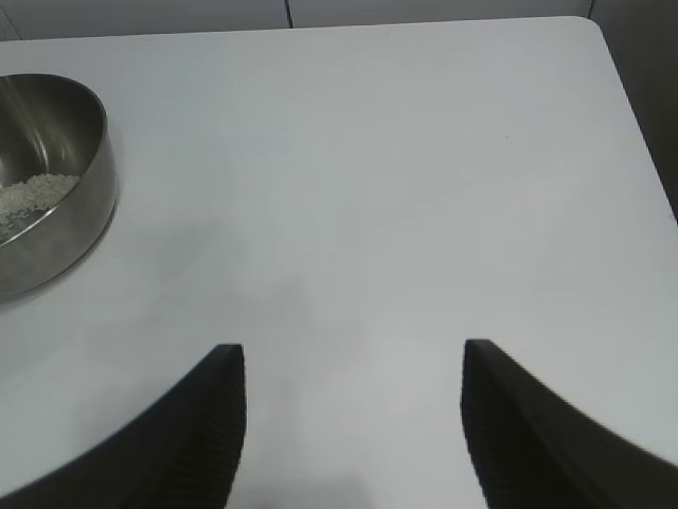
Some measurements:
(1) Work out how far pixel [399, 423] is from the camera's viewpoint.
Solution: 34 centimetres
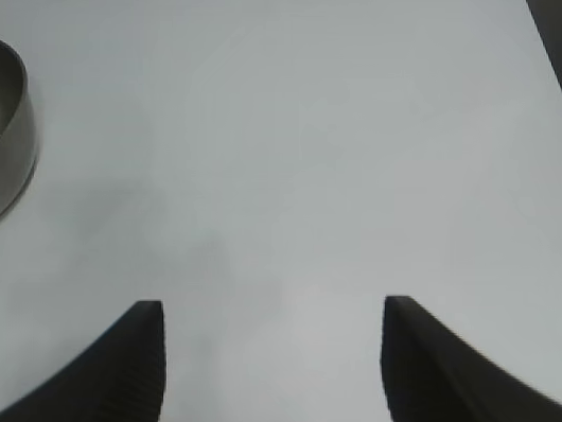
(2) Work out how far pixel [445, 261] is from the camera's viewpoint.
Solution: 41 centimetres
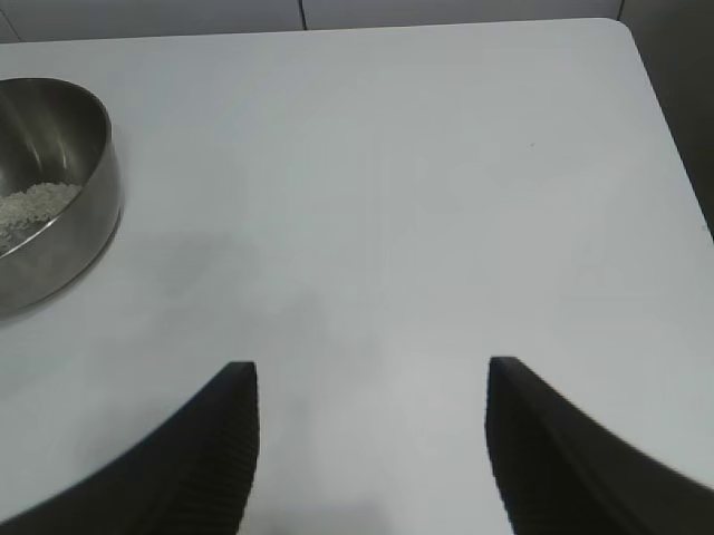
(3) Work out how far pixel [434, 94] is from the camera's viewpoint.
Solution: 59 centimetres
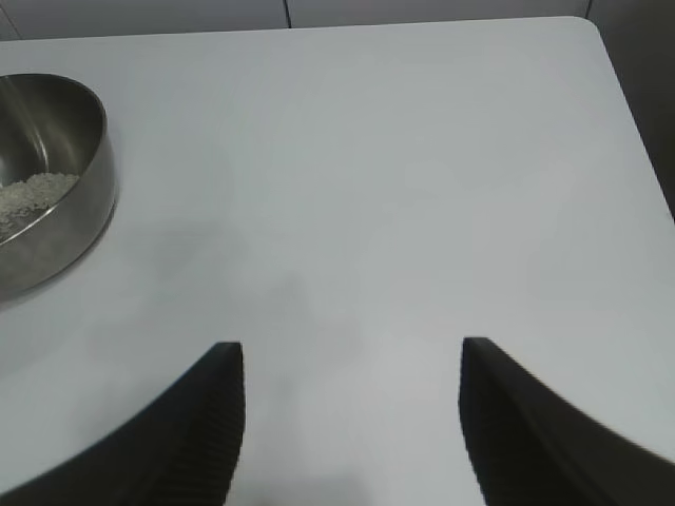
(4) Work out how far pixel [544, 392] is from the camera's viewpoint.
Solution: 9 centimetres
